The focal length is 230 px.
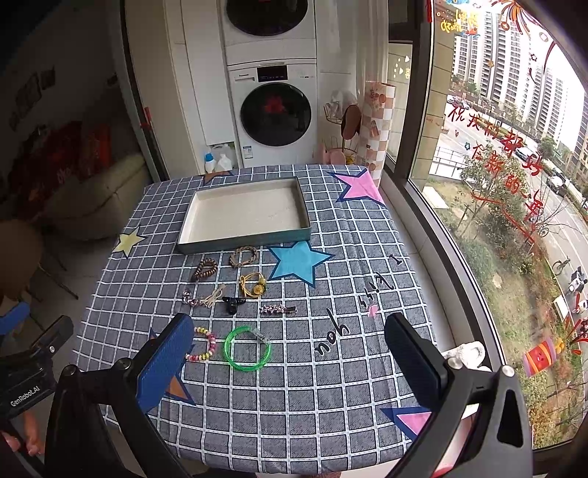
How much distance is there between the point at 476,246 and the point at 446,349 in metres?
0.51

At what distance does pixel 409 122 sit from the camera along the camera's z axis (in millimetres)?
1011

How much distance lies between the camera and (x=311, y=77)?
1166mm

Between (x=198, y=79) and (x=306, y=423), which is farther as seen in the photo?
(x=198, y=79)

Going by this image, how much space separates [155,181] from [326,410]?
5.624 ft

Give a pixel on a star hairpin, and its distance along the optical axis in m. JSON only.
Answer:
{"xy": [278, 309], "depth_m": 0.374}

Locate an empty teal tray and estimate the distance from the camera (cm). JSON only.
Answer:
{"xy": [243, 243], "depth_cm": 46.8}

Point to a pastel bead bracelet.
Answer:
[205, 343]

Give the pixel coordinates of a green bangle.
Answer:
[246,347]

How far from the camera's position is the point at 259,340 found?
346 mm

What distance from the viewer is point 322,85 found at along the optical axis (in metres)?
1.22

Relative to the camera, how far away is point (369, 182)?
0.62 meters

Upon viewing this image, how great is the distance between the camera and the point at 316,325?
358 millimetres

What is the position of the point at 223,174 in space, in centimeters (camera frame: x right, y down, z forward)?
(-21.1, -25.1, 68.8)

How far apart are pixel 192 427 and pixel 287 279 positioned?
0.32 m

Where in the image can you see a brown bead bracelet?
(204, 269)

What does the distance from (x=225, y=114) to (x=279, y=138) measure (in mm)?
441

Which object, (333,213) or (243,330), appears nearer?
(243,330)

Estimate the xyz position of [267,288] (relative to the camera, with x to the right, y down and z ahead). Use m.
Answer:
(-0.036, 0.067, 0.405)

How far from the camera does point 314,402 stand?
0.910 ft

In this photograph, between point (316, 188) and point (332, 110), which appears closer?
point (316, 188)

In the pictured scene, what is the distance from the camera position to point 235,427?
25.3 cm
